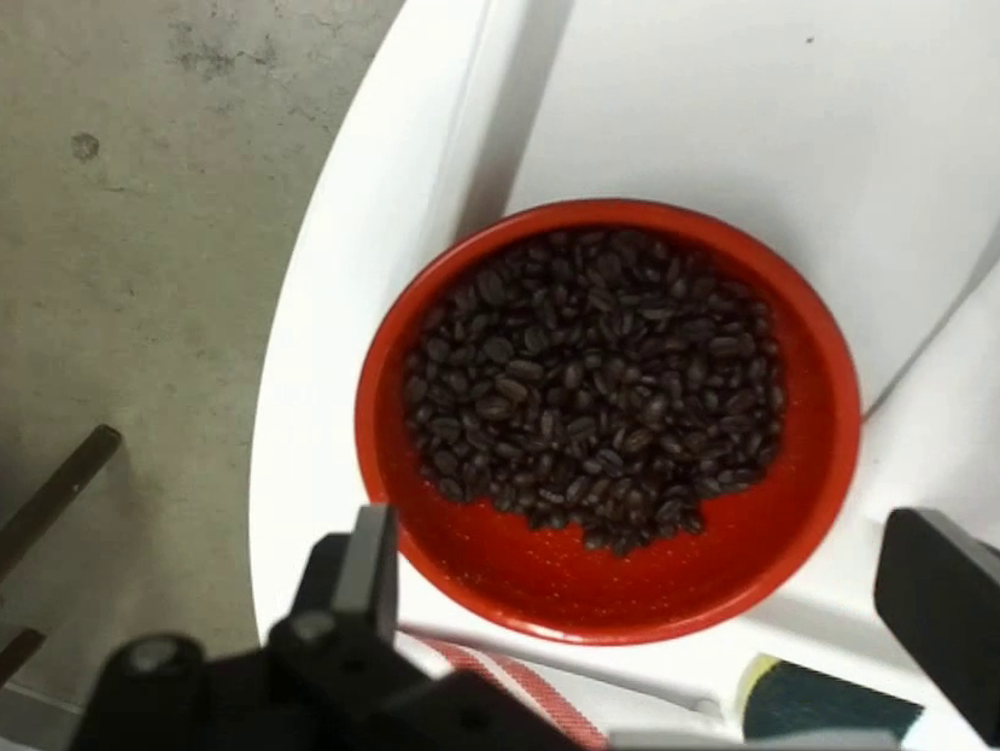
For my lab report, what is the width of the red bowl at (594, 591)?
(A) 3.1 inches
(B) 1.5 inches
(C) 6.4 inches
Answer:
(C) 6.4 inches
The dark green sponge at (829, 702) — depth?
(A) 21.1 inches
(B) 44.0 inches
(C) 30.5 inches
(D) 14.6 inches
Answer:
(D) 14.6 inches
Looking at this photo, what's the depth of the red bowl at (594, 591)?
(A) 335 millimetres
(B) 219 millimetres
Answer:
(A) 335 millimetres
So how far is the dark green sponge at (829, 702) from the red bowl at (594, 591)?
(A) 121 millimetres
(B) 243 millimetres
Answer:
(A) 121 millimetres
